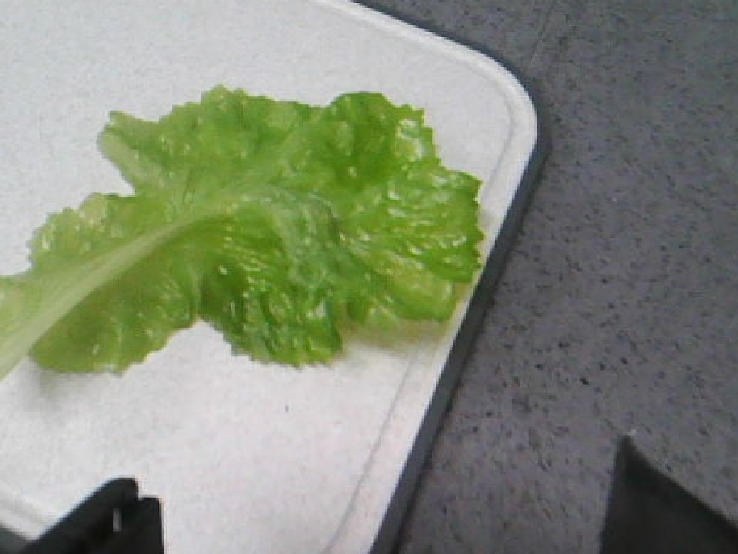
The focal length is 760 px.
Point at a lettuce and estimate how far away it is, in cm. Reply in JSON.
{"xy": [288, 225], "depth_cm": 23.0}
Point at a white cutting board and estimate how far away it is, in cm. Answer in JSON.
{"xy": [271, 465], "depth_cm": 22.0}
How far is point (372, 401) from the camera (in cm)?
23.3
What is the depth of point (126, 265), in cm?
22.2
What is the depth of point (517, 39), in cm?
32.8
